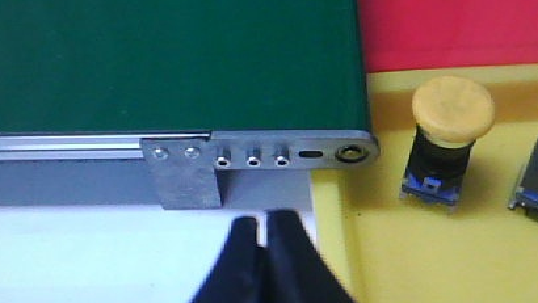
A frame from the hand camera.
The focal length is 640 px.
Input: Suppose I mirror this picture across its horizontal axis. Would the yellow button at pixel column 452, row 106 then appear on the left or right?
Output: Right.
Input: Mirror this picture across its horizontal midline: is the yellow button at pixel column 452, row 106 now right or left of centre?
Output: Right.
